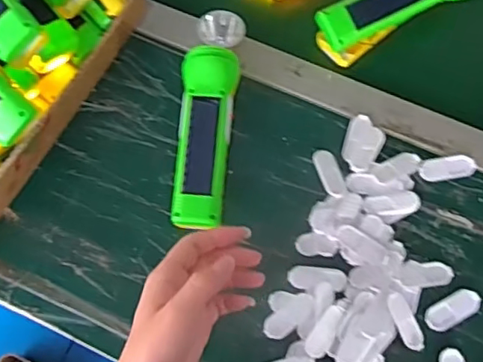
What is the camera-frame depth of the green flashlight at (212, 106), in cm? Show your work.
Edges: (217, 10), (191, 230)
Real size across the view ≈ 20.7 cm
Size in the image = √((217 - 191)² + (230 - 10)²) = 222 px
Focal length ≈ 570 px
Depth = focal length × real size / size in the image = 570 × 20.7 / 222 = 53.1 cm
